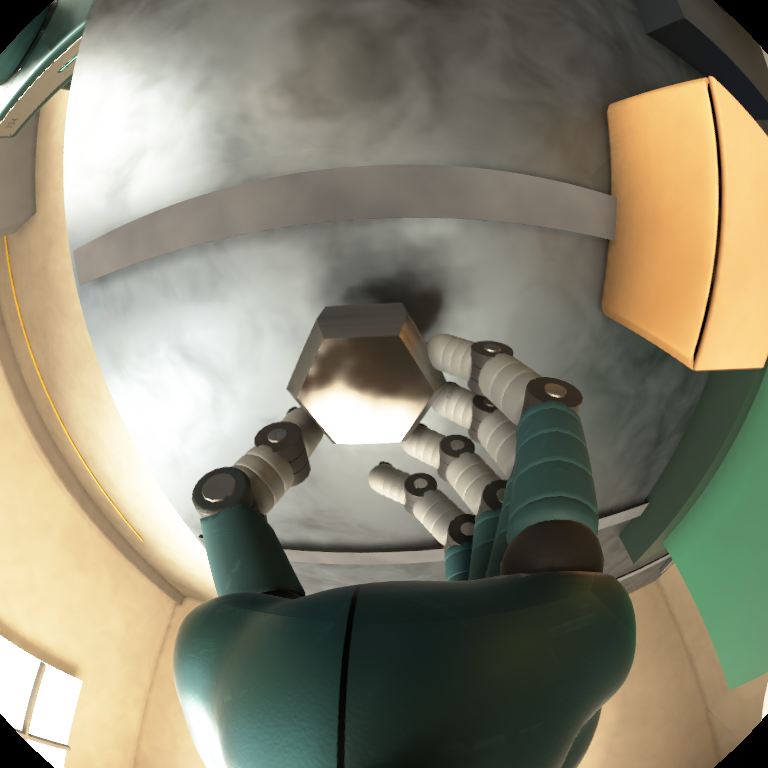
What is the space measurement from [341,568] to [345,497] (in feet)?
0.496

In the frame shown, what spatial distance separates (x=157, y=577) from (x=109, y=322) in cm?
391.6

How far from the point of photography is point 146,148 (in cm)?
11.5

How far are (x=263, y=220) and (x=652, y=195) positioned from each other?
0.222m

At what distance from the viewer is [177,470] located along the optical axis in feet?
0.828

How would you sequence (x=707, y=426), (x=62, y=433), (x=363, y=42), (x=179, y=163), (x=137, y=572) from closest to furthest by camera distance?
(x=363, y=42)
(x=179, y=163)
(x=707, y=426)
(x=62, y=433)
(x=137, y=572)

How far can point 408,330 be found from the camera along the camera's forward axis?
115mm

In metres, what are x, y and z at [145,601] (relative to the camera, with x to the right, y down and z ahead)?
(-2.701, 2.463, 2.057)

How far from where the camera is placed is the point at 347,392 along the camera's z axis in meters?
0.121

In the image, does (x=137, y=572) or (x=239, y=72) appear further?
(x=137, y=572)

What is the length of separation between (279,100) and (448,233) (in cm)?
13.1

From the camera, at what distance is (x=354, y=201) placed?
0.461ft

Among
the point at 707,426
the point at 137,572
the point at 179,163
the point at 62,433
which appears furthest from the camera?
the point at 137,572

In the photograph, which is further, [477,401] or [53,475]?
[53,475]

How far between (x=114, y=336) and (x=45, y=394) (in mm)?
2376

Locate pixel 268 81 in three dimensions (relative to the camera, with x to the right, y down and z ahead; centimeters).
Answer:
(-6.8, -17.7, 10.6)

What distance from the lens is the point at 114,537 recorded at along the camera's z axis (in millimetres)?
1872

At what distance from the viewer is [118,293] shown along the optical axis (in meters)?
0.164

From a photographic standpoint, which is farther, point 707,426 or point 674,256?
point 707,426

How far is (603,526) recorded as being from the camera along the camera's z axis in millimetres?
306

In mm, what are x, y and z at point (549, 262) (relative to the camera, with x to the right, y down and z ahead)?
(105, -77, 164)

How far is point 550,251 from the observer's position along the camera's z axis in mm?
160

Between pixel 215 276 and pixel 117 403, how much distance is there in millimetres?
178
